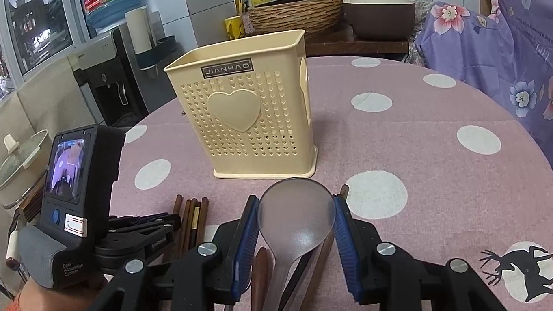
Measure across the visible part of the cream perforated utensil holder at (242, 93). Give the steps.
Real span ≈ 16.7 cm
Opposite edges: (233, 40), (247, 178)
Span in the image = √((247 − 233)² + (178 − 40)²) = 139 px
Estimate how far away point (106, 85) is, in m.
0.83
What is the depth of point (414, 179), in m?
0.26
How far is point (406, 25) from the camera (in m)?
0.66
